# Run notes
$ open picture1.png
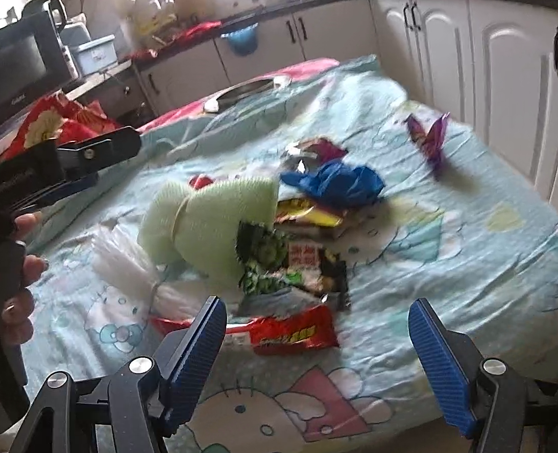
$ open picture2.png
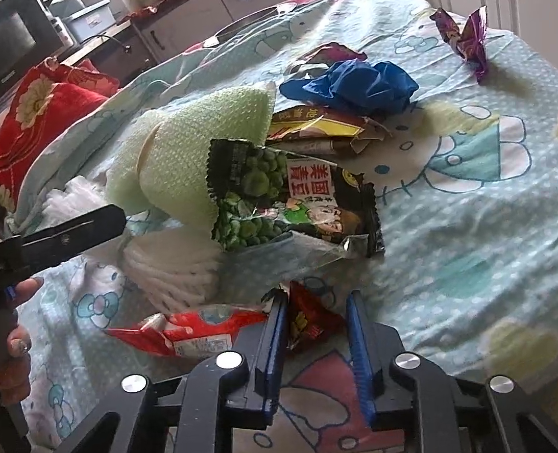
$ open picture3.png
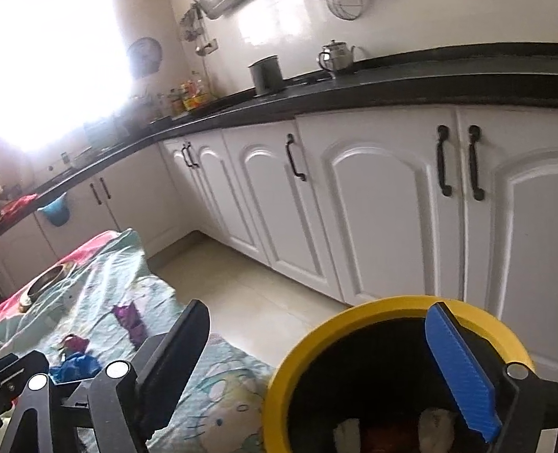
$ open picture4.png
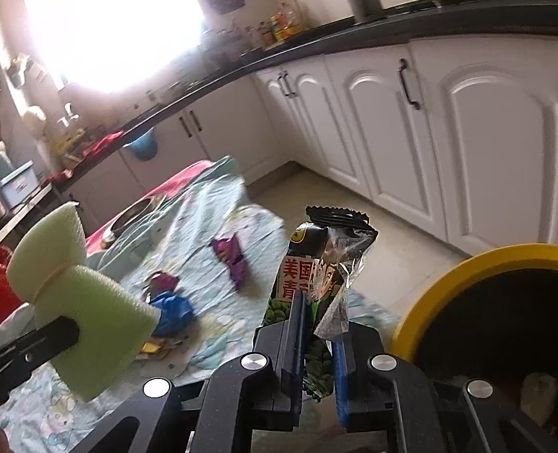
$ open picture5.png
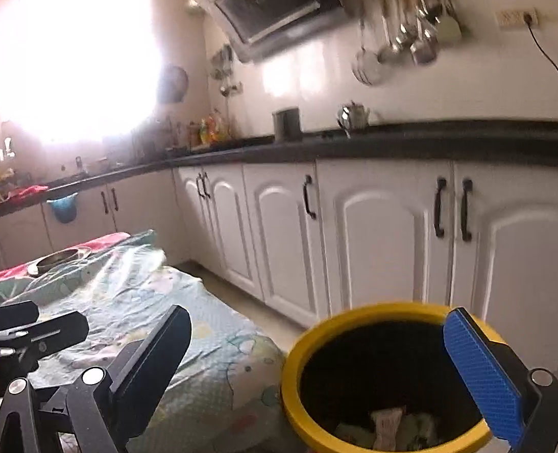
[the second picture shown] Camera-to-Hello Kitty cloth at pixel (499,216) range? approximately 11.0 cm
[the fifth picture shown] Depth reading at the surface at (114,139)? approximately 199.0 cm
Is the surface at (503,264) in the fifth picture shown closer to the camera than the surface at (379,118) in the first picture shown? no
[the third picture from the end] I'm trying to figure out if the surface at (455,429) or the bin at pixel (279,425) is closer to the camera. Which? the bin at pixel (279,425)
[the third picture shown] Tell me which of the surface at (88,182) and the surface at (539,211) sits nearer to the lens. the surface at (539,211)
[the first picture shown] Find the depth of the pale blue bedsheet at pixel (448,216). approximately 22.3 cm
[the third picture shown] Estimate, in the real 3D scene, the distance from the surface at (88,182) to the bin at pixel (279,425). approximately 163.9 cm
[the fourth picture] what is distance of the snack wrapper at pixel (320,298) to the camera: approximately 10.4 cm
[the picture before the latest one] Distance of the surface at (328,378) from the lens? approximately 9.9 cm
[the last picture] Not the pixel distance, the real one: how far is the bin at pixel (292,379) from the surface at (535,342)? approximately 52.3 cm
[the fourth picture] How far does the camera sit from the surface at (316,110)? approximately 116.3 cm
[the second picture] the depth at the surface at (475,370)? approximately 8.5 cm
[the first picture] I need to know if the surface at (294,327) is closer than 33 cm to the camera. yes
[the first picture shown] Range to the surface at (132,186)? approximately 44.6 cm
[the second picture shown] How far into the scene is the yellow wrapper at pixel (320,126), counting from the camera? approximately 16.5 cm
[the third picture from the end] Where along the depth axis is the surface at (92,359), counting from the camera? approximately 31.4 cm
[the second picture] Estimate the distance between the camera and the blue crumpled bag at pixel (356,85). approximately 15.9 cm
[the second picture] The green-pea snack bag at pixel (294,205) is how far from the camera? approximately 13.0 cm
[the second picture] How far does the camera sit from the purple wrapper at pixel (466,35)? approximately 16.8 cm
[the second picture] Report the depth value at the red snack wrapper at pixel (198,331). approximately 12.7 cm
